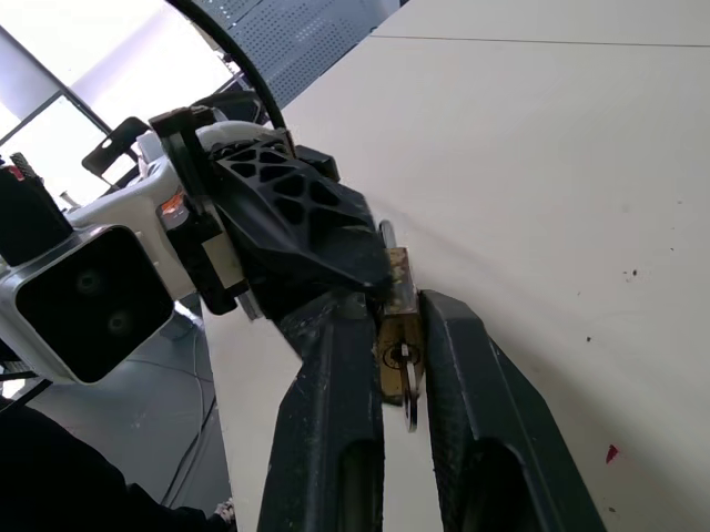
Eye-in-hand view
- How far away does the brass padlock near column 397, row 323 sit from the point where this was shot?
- About 0.090 meters.
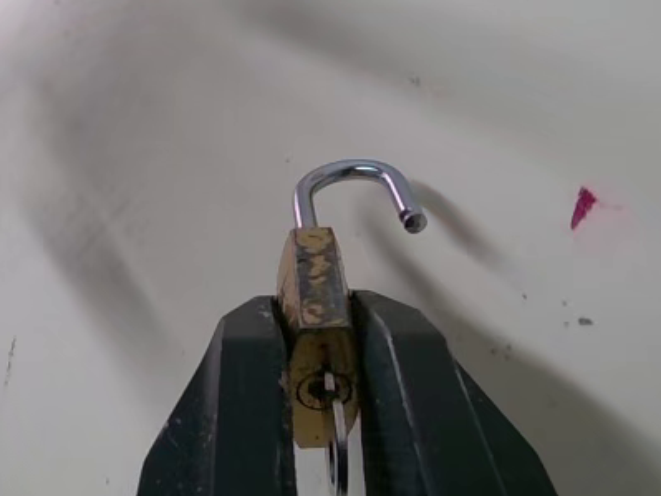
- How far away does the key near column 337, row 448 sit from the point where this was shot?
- About 0.096 meters.
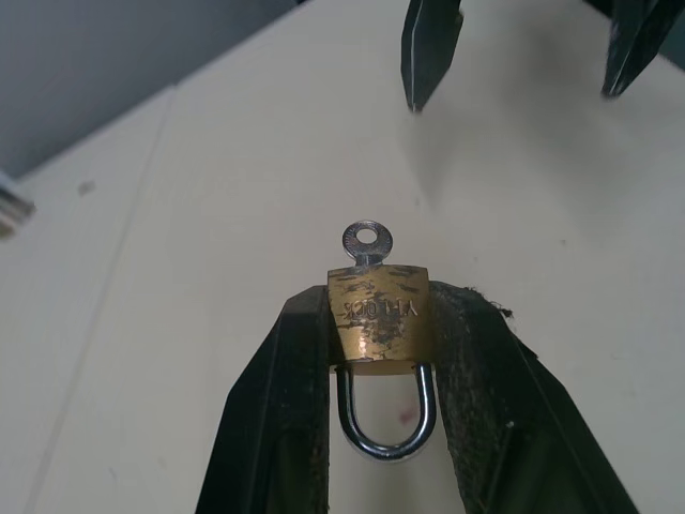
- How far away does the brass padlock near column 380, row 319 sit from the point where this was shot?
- About 0.087 meters.
